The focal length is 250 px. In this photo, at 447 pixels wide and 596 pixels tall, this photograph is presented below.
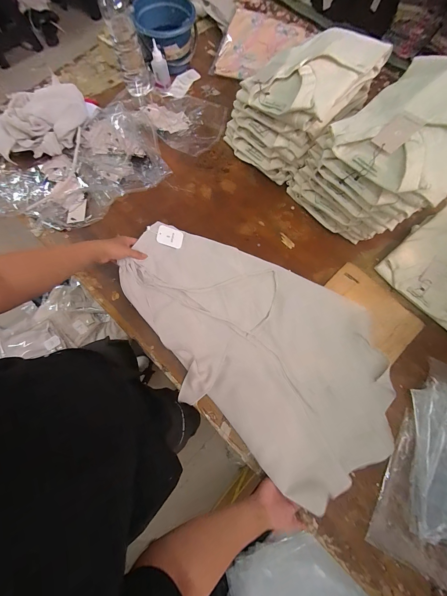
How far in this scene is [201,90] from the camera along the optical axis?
0.816 meters

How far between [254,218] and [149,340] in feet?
1.478

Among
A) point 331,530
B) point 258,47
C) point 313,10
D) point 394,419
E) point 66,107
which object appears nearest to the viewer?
point 331,530

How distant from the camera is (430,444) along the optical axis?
1.812 ft

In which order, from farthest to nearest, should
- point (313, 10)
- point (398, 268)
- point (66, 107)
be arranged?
point (313, 10), point (66, 107), point (398, 268)

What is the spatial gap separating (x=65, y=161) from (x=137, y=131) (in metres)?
0.234

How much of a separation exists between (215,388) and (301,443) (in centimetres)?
22.6

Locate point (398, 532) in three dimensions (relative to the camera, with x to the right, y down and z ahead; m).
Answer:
(0.382, 0.513, 0.537)

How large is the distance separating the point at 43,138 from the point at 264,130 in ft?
2.107

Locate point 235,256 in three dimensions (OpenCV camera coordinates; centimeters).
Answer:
(3.2, -11.4, 67.4)

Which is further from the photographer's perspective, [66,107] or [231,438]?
[66,107]

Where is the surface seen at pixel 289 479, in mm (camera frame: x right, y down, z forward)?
(137, 379, 514)

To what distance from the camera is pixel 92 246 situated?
0.529 m

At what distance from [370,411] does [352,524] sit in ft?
0.768

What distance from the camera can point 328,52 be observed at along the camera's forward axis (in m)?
0.551

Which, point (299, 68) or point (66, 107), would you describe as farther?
point (66, 107)

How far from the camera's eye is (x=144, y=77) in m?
0.765

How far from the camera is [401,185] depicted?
1.503 ft

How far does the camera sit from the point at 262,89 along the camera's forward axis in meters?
0.598

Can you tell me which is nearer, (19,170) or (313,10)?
(19,170)

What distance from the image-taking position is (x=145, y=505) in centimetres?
38.0

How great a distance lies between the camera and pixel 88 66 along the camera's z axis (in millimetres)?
840

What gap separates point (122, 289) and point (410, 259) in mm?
755
